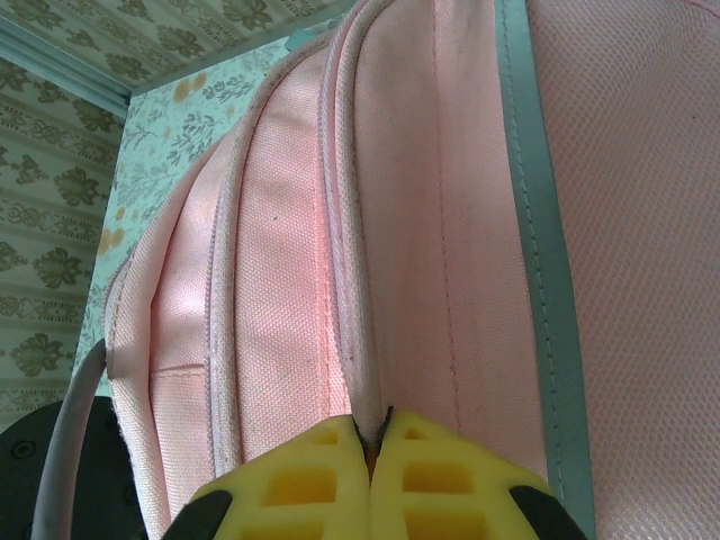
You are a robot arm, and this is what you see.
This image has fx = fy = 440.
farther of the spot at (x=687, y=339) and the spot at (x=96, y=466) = The spot at (x=96, y=466).
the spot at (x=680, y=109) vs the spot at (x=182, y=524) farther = The spot at (x=680, y=109).
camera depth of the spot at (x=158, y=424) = 12.8 cm.
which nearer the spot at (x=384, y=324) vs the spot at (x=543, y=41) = The spot at (x=384, y=324).
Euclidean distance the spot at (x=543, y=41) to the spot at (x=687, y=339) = 8.3 cm.
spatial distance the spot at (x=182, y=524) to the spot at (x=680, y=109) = 13.8 cm.
